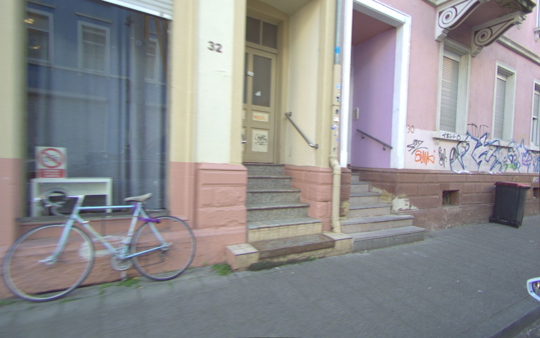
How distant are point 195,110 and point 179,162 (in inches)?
24.8

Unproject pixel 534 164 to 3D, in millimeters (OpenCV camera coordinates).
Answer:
(8643, -193, 9106)

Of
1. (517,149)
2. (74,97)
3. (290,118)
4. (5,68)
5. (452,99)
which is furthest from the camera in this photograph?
(517,149)

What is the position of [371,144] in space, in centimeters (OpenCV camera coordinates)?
(211, -55, 589)

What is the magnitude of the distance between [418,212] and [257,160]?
11.5 ft

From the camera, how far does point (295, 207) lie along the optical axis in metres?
4.40

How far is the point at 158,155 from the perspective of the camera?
392 centimetres

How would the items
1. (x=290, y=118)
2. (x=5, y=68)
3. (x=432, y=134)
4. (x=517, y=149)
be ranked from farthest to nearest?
(x=517, y=149)
(x=432, y=134)
(x=290, y=118)
(x=5, y=68)

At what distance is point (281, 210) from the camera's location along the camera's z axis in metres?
4.19

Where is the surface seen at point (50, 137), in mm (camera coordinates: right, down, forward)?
(-2571, -374, 3214)

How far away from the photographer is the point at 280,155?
5265mm

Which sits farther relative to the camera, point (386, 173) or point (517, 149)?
point (517, 149)

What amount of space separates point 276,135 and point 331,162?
1.37 metres

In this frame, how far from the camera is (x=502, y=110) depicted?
312 inches

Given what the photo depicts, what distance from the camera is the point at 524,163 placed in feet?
28.3

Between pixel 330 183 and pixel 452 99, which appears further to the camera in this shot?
pixel 452 99

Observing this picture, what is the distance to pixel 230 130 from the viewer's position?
359 centimetres

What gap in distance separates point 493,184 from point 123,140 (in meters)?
8.37

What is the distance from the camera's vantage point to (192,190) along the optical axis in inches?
133

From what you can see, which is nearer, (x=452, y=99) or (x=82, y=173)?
(x=82, y=173)

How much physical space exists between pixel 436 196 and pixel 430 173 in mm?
582

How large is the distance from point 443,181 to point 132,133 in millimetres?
6273

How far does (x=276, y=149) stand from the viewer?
17.2 ft
